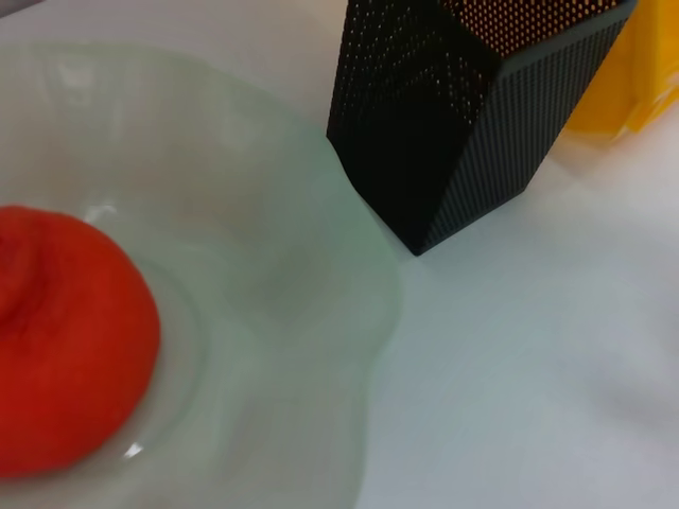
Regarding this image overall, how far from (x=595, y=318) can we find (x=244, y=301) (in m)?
0.150

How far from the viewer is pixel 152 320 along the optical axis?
22.7 cm

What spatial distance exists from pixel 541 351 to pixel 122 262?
0.169 meters

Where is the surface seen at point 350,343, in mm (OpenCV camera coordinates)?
(7, 31, 237)

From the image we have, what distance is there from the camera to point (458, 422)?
248 mm

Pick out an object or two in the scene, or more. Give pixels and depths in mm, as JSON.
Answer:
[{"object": "bin", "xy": [638, 85], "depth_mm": 271}]

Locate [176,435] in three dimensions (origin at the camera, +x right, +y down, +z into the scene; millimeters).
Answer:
(-55, 64, 232)

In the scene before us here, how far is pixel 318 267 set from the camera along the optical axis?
0.805 feet

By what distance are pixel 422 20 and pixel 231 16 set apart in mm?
177

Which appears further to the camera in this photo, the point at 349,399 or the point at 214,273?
the point at 214,273

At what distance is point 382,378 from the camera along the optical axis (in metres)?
0.254

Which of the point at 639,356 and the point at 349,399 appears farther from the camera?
the point at 639,356

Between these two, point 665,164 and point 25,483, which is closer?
point 25,483

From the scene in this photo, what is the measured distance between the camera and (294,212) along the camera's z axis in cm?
25.0

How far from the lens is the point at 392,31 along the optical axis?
0.738 ft

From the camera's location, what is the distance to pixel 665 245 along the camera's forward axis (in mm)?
307

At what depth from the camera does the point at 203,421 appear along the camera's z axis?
0.235 meters
